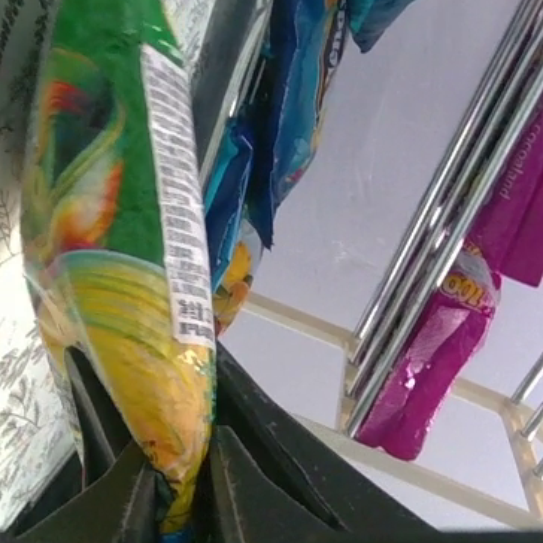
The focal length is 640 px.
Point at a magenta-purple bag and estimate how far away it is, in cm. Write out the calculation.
Location: (446, 342)
Opposite edges: (387, 450), (485, 264)
Apparent span = sqrt((485 - 387)^2 + (450 - 264)^2) = 210 px
Physical span: about 15.0 cm
Distance from the camera = focal length * physical span / apparent span = 640 * 15.0 / 210 = 45.7 cm
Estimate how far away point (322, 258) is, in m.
0.714
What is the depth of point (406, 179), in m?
0.660
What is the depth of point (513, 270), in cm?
40.6
